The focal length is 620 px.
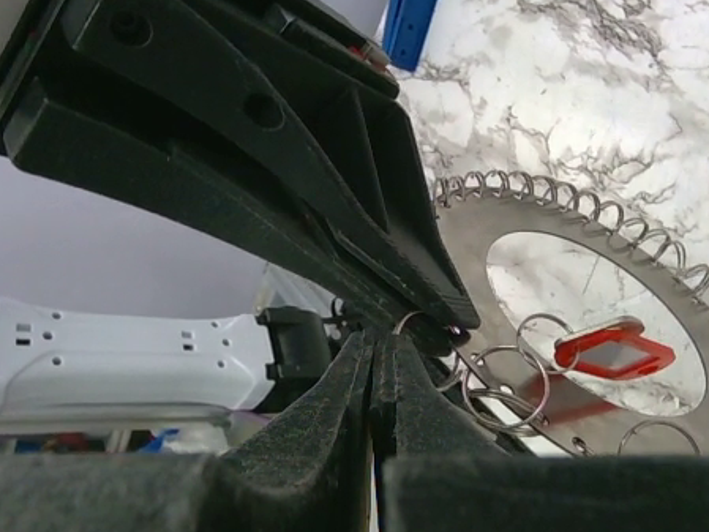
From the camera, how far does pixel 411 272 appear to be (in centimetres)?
16.4

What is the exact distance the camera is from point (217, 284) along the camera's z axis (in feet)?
2.681

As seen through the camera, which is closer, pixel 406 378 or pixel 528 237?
pixel 406 378

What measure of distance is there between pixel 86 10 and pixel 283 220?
0.210ft

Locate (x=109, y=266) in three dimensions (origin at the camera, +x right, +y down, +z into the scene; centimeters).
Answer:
(-28.0, 0.0, 74.0)

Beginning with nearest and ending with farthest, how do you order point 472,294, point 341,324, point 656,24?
point 472,294, point 656,24, point 341,324

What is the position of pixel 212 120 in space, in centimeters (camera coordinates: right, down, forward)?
(-3.3, -3.4, 15.0)

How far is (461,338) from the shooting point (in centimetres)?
17.2

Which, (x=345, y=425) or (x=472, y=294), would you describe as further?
(x=472, y=294)

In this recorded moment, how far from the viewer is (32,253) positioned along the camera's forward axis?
2.270 ft

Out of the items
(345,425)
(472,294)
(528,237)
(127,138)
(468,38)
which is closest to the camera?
(345,425)

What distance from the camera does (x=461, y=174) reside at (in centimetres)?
55.4

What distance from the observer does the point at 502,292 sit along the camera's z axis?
0.498 meters

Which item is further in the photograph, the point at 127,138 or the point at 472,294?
the point at 472,294

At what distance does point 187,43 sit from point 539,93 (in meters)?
0.407

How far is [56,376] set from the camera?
1.342ft

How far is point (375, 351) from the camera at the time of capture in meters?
0.126

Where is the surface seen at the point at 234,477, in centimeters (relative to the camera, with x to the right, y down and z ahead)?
(-0.7, 1.2, 3.5)

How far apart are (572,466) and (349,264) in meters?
0.135

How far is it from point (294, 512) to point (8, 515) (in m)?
0.018

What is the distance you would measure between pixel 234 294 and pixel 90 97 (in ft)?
2.280

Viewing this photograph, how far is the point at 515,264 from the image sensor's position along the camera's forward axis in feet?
1.609

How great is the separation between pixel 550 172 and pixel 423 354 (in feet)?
1.127
